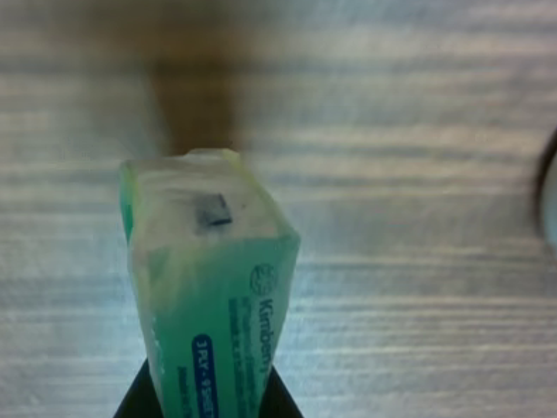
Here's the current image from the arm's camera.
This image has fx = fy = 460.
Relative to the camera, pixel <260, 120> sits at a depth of one hundred twenty-five millimetres.
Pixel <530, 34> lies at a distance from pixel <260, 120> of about seventy-three millimetres.
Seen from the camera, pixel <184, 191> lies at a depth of seventy-one millimetres.
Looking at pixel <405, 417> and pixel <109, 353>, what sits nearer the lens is pixel <109, 353>.
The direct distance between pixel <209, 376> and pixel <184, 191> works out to twenty-eight millimetres.
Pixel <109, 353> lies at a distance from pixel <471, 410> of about one hundred thirty-eight millimetres.
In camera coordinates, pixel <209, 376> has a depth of sixty-one millimetres.
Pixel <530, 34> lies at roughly one hundred twenty-five millimetres from the camera.
